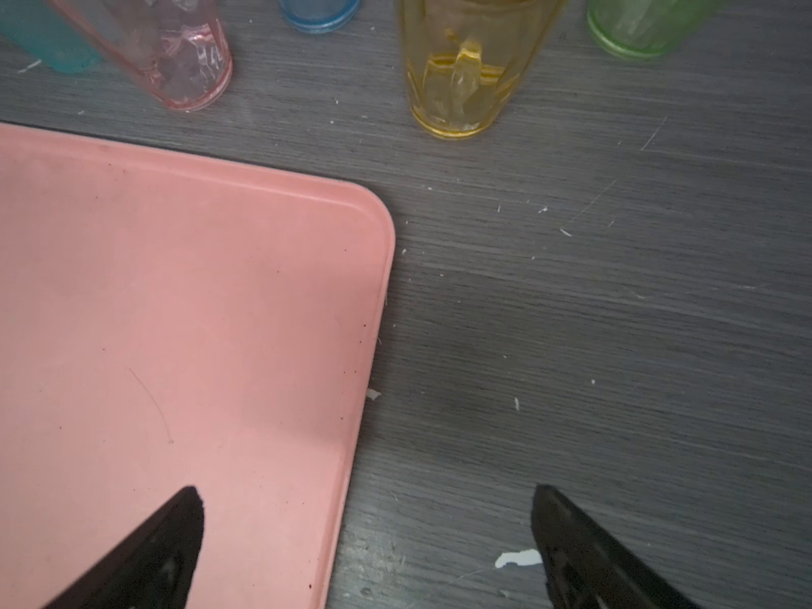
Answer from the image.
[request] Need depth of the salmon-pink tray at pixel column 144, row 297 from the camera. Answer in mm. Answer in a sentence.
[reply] The picture puts the salmon-pink tray at a depth of 212 mm.
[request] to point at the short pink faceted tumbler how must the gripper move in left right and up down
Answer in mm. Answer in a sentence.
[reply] To line the gripper up with the short pink faceted tumbler, it should move 114 mm left and 127 mm up.
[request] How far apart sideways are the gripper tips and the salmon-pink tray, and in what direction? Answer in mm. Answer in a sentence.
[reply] The left/right displacement of the salmon-pink tray relative to the tool tip is 139 mm left.
